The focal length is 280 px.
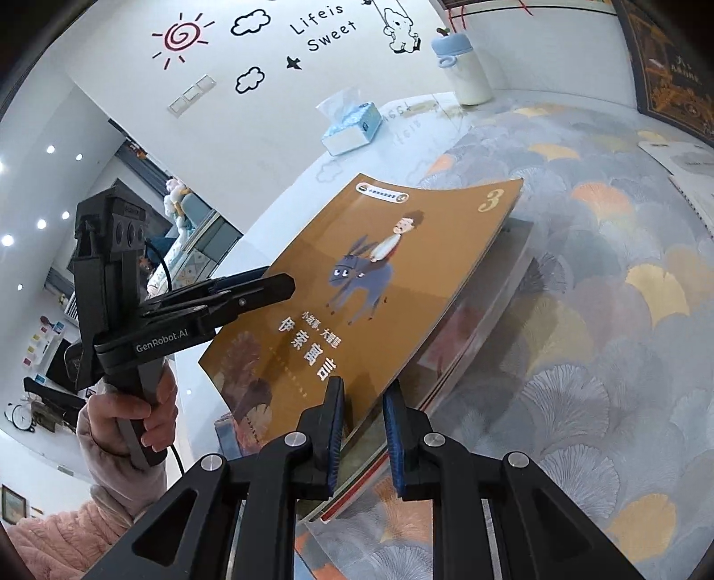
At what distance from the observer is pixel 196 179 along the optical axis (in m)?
1.07

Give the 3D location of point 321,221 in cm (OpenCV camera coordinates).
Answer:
(-3.4, -8.3, 22.8)

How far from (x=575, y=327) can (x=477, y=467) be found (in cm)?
11.6

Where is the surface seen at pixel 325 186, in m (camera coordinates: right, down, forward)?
(-0.059, -0.219, 0.424)

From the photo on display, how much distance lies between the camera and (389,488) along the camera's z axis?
0.14m

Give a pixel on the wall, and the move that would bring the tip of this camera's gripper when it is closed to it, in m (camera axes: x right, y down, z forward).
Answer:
(286, 89), offset (-0.391, -1.228, 0.913)

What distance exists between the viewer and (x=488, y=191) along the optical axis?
15.0 cm

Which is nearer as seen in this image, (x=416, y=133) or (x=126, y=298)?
(x=126, y=298)

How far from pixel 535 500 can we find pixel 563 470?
0.08m

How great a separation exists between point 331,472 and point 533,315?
14.6 centimetres

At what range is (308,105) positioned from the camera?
1141 mm

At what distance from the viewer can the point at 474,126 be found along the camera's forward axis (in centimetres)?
29.4

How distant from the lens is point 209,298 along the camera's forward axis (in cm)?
14.9

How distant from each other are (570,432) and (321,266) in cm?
19.8

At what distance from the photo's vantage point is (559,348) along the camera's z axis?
0.421 ft

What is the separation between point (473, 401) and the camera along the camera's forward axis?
5.69 inches

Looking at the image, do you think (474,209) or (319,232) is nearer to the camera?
(474,209)

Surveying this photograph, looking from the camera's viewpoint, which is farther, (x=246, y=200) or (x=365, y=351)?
(x=246, y=200)
